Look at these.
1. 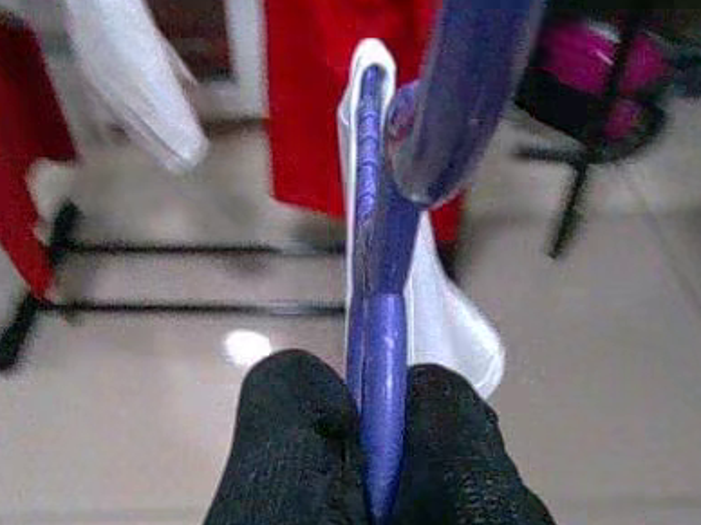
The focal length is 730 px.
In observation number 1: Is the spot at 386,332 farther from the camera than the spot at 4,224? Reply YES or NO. NO
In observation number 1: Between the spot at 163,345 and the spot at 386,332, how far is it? 98.9 centimeters
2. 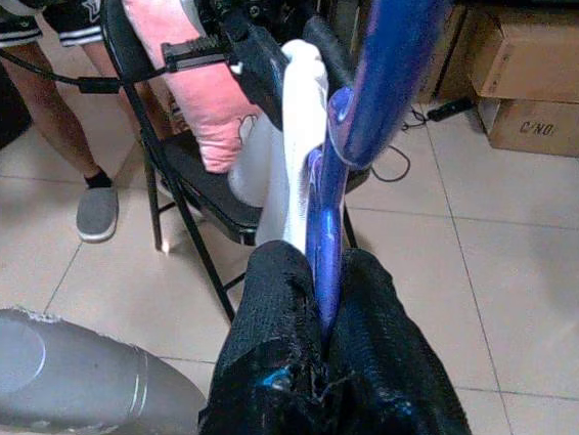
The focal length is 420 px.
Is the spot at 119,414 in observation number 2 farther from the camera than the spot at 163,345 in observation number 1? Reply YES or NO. NO
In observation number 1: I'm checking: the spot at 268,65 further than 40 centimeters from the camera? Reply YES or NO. YES
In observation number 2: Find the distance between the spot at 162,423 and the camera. 43.4 centimeters
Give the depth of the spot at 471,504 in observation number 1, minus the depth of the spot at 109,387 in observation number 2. -30.4 centimeters
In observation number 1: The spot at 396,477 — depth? 7.2 centimeters
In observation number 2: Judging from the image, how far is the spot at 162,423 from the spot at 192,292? 64.1 centimeters
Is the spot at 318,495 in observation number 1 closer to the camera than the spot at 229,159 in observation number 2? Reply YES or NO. YES
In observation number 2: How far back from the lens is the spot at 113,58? 73.5 centimeters
